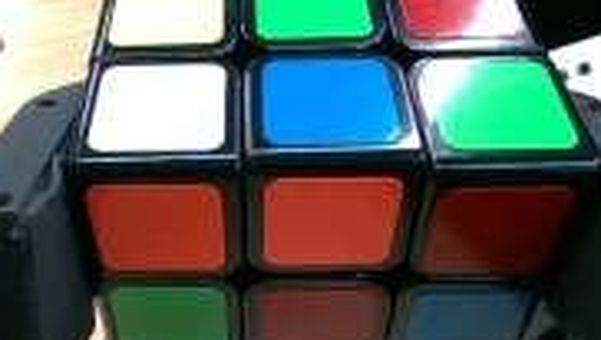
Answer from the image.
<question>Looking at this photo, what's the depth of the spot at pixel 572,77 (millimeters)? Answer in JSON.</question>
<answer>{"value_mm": 244}</answer>
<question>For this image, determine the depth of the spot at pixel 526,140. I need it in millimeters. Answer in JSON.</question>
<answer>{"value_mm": 86}</answer>
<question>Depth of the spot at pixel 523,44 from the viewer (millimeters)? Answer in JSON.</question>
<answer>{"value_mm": 97}</answer>
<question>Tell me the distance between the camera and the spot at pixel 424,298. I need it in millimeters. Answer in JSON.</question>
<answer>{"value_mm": 97}</answer>
